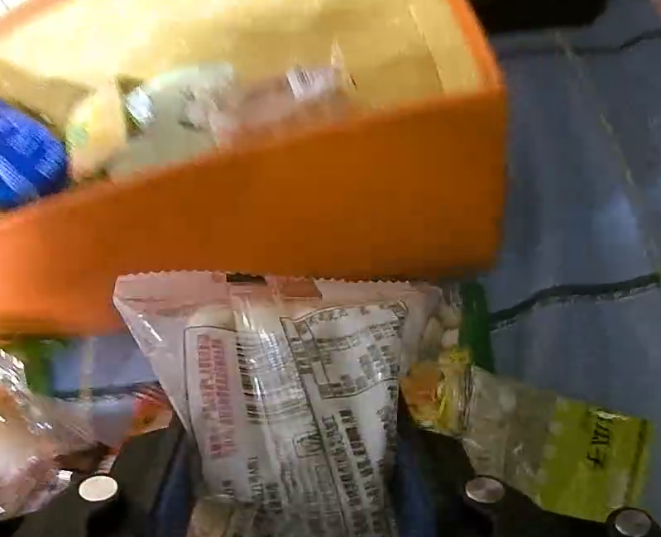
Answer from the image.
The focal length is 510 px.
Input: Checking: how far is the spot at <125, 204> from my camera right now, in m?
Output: ~0.154 metres
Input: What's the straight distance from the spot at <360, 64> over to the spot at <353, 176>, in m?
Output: ~0.188 metres
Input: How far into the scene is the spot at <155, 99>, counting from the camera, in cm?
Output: ~33.1 centimetres
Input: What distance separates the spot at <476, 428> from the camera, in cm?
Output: ~17.9 centimetres
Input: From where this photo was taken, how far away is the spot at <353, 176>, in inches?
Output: ~6.1 inches
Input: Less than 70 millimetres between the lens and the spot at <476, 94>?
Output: No
